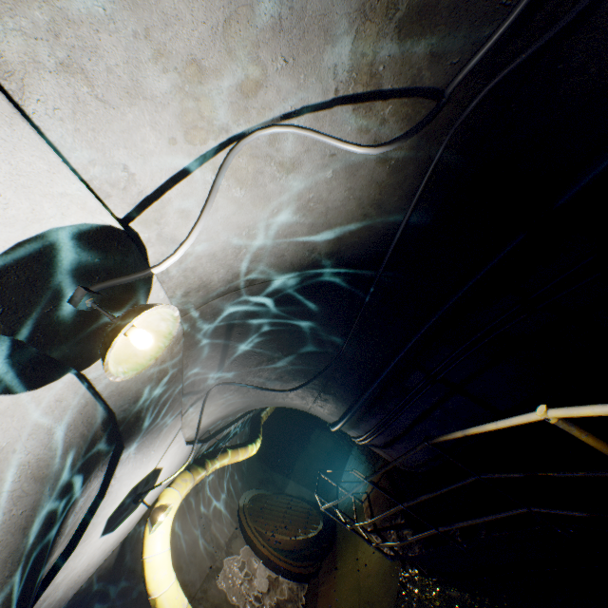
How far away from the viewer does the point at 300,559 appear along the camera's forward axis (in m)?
10.0

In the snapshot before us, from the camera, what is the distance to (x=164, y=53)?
52.8 inches

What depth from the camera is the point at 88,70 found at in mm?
1244

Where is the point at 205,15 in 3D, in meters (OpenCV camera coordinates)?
(-0.42, -1.23, 1.29)

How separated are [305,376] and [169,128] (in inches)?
162

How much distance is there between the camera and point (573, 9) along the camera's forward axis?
4.08 feet

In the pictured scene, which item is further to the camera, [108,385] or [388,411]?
[388,411]

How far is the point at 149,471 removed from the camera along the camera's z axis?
174 inches

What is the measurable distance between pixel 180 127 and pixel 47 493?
8.86 feet

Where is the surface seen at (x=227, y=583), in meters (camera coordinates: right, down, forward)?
(-1.77, 6.46, 7.02)

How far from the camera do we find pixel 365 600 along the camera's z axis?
675 centimetres

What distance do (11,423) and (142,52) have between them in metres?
2.10

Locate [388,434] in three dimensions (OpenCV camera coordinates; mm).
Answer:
(1441, 2239, 5211)

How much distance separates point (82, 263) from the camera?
5.44 ft

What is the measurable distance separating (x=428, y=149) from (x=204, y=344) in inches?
121

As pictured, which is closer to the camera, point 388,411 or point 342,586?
point 388,411

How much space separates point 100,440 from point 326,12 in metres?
3.69

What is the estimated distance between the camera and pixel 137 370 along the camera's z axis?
5.76 ft

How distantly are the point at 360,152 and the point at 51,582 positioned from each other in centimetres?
553

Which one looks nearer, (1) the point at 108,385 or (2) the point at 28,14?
(2) the point at 28,14

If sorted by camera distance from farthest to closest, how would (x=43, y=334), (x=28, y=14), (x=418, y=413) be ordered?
(x=418, y=413) > (x=43, y=334) > (x=28, y=14)

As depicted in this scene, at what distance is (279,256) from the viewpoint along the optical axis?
3.08 meters

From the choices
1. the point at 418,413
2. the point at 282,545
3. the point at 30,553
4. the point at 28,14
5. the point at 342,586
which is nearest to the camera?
the point at 28,14
